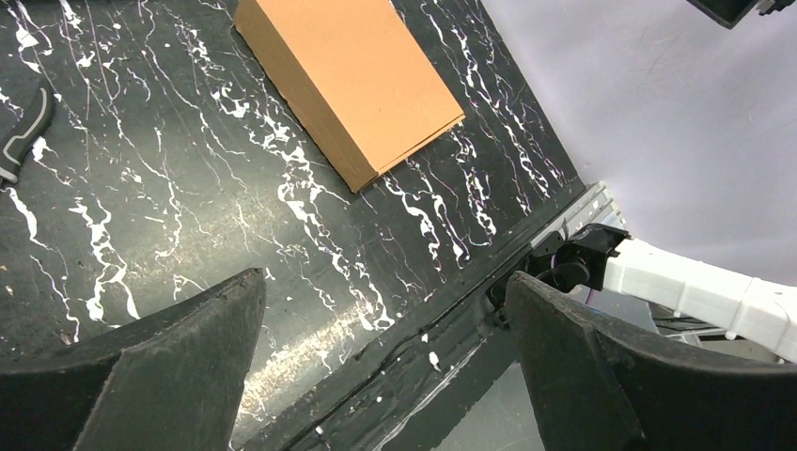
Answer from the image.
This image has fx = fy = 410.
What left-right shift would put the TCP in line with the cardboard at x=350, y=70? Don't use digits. Left: forty-eight millimetres.
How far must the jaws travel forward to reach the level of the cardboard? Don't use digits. Three hundred seventy-nine millimetres.
